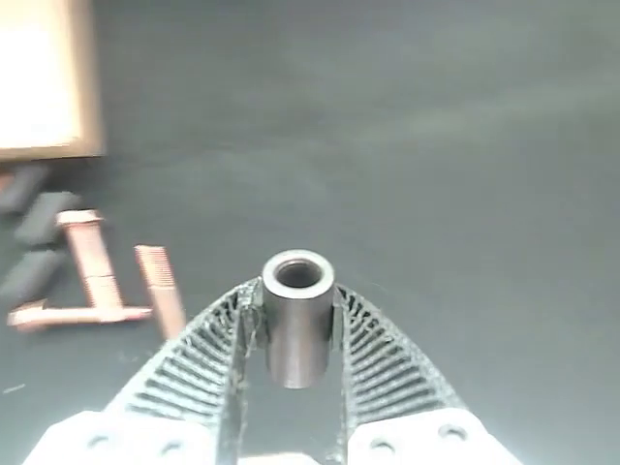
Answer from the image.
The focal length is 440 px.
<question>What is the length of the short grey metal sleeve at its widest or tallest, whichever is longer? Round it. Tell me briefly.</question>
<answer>close to 0.04 meters</answer>
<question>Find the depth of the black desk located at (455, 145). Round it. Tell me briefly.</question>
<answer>Roughly 0.33 meters.</answer>
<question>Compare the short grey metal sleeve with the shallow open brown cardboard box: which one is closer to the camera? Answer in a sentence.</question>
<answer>The nearer one is the short grey metal sleeve.</answer>
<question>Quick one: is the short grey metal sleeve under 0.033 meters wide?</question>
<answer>Yes</answer>
